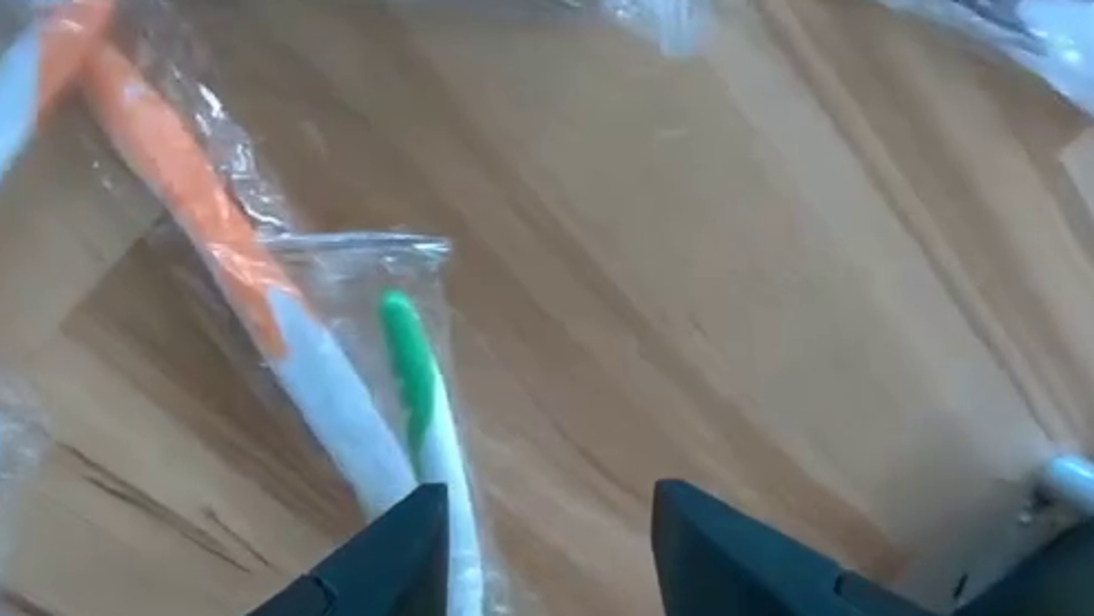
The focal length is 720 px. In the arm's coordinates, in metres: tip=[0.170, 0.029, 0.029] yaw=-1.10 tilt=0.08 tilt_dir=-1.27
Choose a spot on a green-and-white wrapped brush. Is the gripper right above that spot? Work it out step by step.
Green-and-white wrapped brush: pixel (430, 459)
Spot straight below the gripper: (532, 402)
Gap right in the image ≈ -0.021 m
Gap up in the image ≈ -0.010 m
Image right, in the arm's axes = (cos(yaw), sin(yaw)) = (cos(-1.10), sin(-1.10)) = (0.454, -0.891)
Image up, in the arm's axes = (-sin(yaw), cos(yaw)) = (0.891, 0.454)
Move = gap right × image right + gap up × image up = -0.021 × (0.454, -0.891) + (-0.010) × (0.891, 0.454) = (-0.018, 0.014) m
Target = tip + move = (0.170, 0.029) + (-0.018, 0.014) = (0.152, 0.043) m
Length of the move = √((-0.018)² + 0.014²) = 0.023 m
Lined up (within 0.02 m)? 0.023 ≥ 0.02, so no
